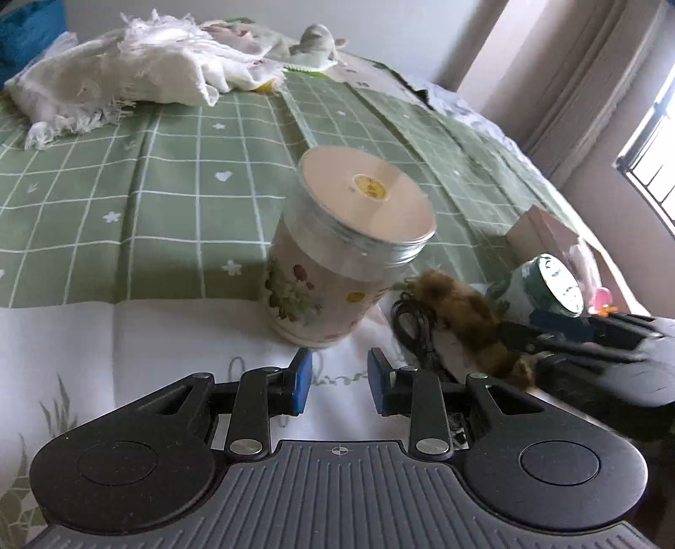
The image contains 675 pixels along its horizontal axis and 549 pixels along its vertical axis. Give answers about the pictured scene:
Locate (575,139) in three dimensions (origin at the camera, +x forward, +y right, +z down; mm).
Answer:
(1256, 1316, -768)

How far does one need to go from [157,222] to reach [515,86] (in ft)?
6.23

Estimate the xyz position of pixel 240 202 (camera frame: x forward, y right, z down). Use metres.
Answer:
(0.243, -0.078, -0.061)

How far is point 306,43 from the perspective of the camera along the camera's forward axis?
1.960 feet

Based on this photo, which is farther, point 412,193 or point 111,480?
point 412,193

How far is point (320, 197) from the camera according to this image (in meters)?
0.13

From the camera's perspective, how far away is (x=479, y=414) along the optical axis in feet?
0.24

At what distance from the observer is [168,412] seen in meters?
0.07

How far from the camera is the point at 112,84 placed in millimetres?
217

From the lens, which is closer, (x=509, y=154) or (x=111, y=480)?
(x=111, y=480)

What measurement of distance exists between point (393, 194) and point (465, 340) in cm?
13.7

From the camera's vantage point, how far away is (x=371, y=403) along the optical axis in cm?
18.3

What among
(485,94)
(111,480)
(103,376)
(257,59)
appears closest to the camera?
(111,480)

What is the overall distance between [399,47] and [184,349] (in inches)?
57.65

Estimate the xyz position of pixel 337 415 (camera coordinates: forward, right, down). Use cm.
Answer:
(17.0, 0.0, 7.9)

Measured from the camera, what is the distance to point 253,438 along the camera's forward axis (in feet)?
0.20

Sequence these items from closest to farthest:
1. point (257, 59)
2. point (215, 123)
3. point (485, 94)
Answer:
point (215, 123), point (257, 59), point (485, 94)

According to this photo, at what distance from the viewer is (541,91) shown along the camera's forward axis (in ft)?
4.47

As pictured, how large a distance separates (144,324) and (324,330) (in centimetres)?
10.5

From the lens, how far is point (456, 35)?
107.3 centimetres

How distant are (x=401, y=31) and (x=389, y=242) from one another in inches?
55.75

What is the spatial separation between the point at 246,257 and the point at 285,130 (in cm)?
20.9

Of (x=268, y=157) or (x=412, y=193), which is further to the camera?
(x=268, y=157)
